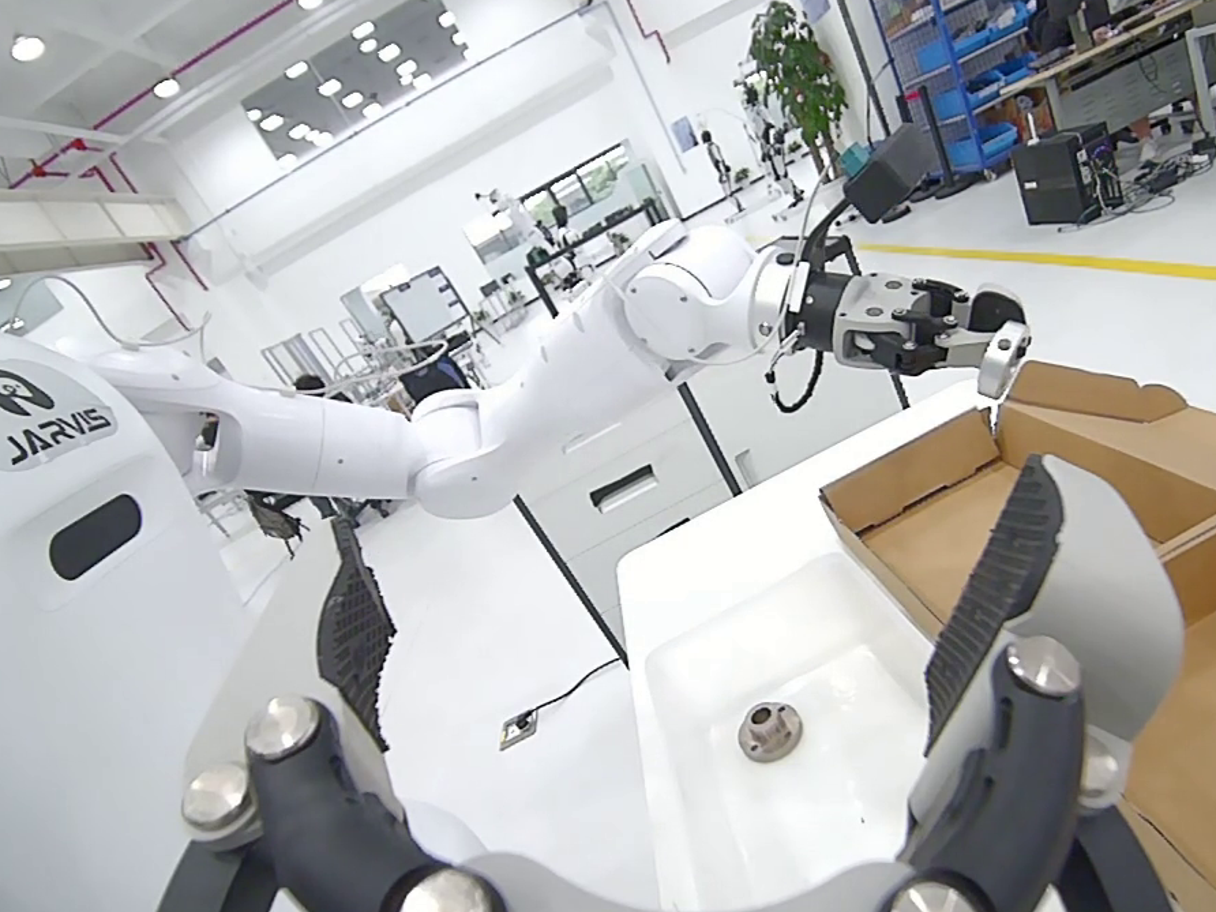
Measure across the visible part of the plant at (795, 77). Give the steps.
Physical span ≈ 104.0 cm
Opposite edges: (757, 16), (834, 139)
Apparent span = √((834 − 757)² + (139 − 16)²) = 145 px
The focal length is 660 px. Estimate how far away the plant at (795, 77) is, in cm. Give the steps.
Depth = focal length × physical span ÷ apparent span = 660 × 104.0 ÷ 145 = 473.4 cm
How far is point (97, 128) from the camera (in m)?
5.709
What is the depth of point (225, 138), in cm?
598.4
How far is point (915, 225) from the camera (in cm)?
491.7
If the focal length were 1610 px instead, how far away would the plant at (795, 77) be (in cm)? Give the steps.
Depth = focal length × physical span ÷ apparent span = 1610 × 104.0 ÷ 145 = 1154.8 cm
